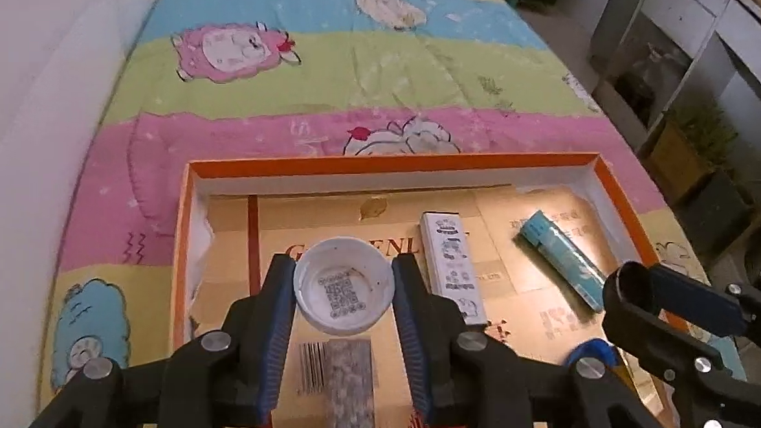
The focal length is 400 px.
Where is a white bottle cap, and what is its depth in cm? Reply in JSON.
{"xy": [341, 278], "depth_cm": 12.4}
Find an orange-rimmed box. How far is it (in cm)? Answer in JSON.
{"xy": [240, 211], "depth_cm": 23.3}
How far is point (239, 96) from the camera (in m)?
0.310
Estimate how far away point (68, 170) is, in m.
0.229
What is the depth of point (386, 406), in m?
0.165
